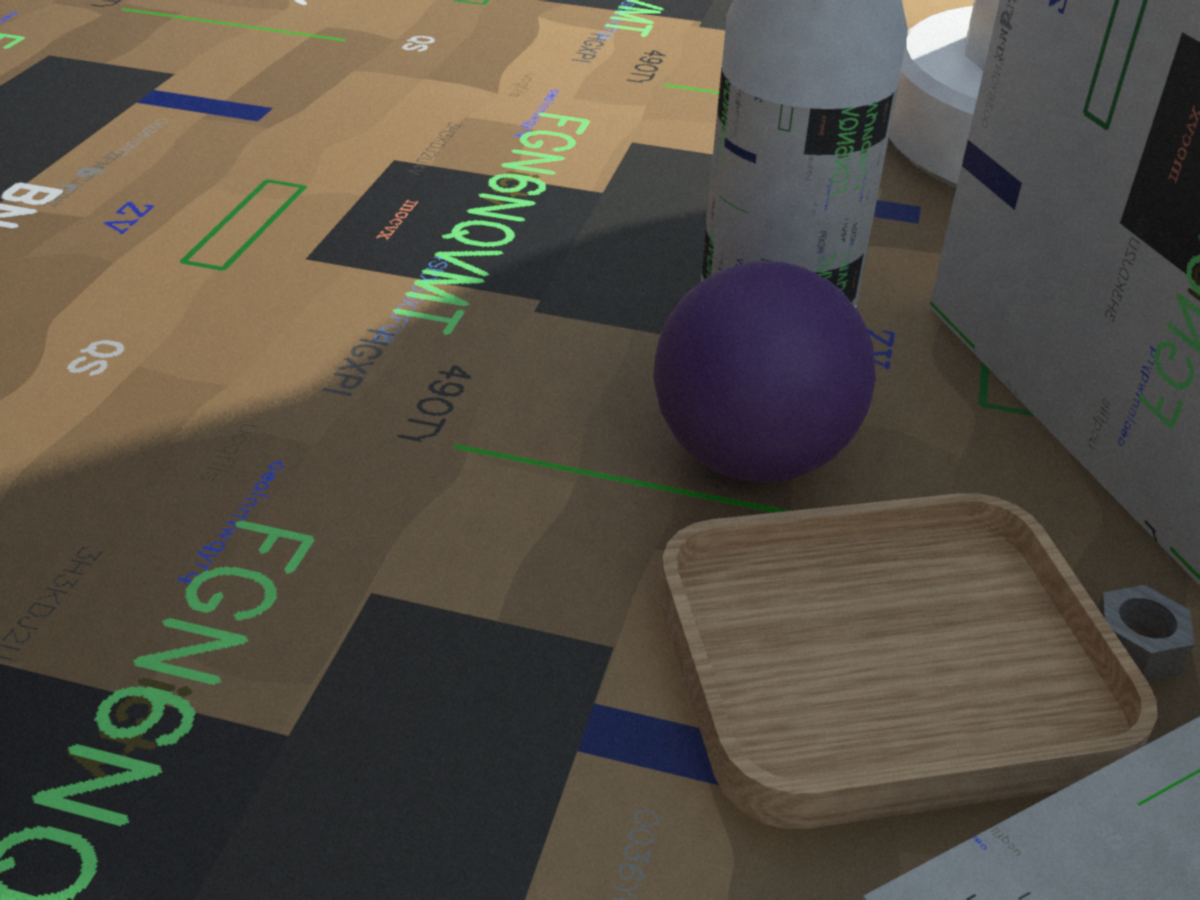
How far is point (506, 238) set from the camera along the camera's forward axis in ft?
1.428

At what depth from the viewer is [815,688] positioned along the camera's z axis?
0.919ft

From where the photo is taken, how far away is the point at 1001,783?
0.848 ft

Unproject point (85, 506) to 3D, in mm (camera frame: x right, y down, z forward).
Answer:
(-130, 14, 323)

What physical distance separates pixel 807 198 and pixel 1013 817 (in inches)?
7.04

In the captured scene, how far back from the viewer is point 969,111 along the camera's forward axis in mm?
453

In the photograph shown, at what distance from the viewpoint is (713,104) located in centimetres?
52.7

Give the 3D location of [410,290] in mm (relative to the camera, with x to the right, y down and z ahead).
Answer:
(-61, -51, 407)

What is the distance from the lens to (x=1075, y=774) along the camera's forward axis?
0.262 m

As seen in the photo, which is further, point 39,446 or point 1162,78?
point 39,446

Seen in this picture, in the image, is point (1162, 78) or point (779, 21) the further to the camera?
point (779, 21)

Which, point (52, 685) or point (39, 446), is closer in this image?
point (52, 685)

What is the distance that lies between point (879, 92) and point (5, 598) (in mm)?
249

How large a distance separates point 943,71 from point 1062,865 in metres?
0.334

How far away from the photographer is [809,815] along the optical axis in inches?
9.95

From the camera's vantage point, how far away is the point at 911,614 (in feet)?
0.980

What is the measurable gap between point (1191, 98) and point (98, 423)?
287 mm
